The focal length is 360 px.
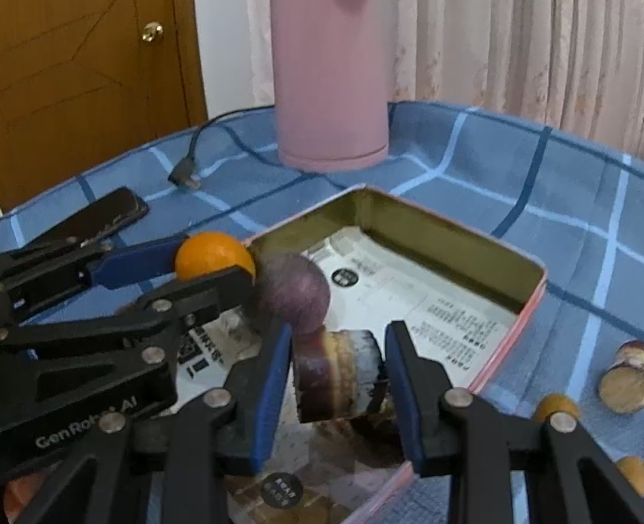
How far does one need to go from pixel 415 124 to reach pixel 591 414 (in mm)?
387

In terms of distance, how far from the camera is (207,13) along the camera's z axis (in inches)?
31.79

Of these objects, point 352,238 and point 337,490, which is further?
point 352,238

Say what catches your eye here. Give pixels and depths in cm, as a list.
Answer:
- round purple fruit [294, 292]: 17.8 cm

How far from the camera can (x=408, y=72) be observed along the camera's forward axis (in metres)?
0.950

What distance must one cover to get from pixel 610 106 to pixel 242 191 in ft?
6.563

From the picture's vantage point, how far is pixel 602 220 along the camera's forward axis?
0.268 metres

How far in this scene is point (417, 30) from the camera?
91.0 centimetres

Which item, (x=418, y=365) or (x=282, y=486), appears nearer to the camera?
(x=418, y=365)

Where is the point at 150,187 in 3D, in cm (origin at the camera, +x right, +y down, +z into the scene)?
(-20.0, -8.4, 37.1)

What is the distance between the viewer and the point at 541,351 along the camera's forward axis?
183 mm

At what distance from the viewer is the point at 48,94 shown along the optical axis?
72.9cm

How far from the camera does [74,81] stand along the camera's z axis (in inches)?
29.72

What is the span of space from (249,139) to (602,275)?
439 mm

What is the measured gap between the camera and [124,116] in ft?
2.943

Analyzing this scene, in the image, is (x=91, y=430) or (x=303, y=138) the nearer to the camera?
(x=91, y=430)

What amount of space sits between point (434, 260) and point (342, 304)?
0.246 ft

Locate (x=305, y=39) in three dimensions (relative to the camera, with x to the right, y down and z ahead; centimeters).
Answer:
(-1.9, -22.4, 30.7)
